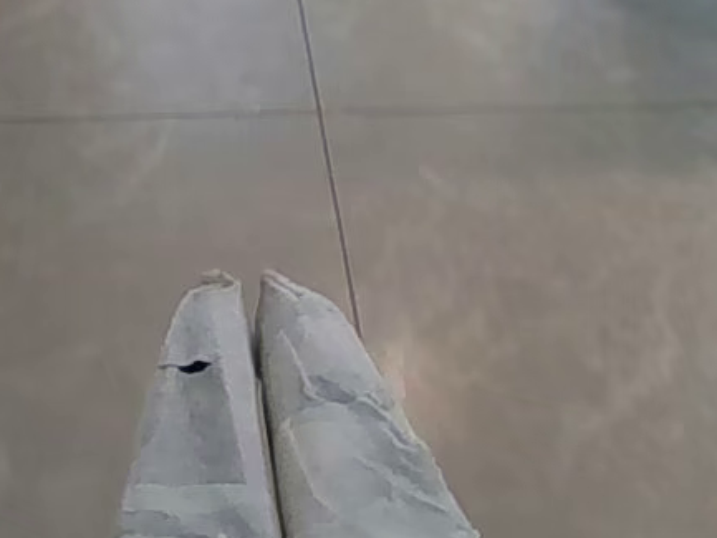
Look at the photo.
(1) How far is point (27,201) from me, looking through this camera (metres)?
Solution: 1.084
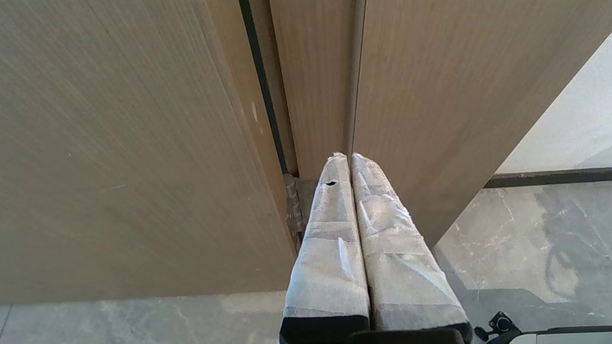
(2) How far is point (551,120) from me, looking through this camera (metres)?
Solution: 0.592
